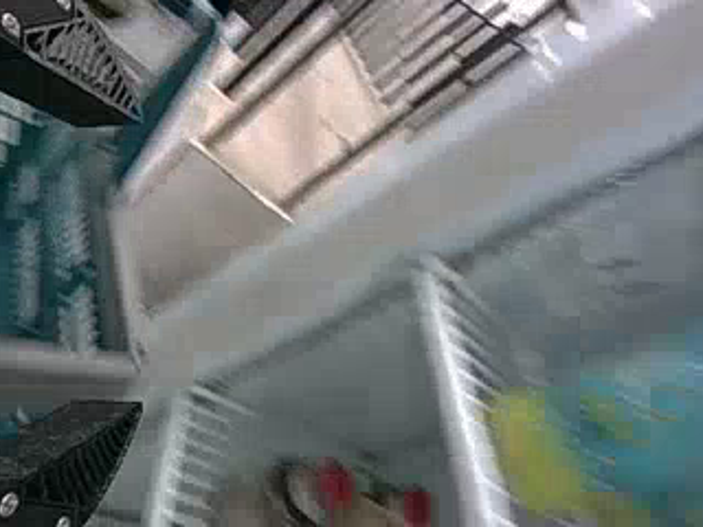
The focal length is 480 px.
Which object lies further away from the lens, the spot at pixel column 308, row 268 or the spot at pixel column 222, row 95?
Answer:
spot at pixel column 222, row 95
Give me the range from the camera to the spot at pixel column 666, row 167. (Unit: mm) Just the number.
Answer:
324
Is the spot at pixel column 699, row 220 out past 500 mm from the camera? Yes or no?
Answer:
no
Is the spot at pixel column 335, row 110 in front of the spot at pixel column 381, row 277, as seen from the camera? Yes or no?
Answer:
no
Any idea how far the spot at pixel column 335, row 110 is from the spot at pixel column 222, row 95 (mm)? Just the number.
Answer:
770
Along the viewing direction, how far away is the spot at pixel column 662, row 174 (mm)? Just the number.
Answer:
328
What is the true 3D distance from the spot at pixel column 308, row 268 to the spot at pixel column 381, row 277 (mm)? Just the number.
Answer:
58
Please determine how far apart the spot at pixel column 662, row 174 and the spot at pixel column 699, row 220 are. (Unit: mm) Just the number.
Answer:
64
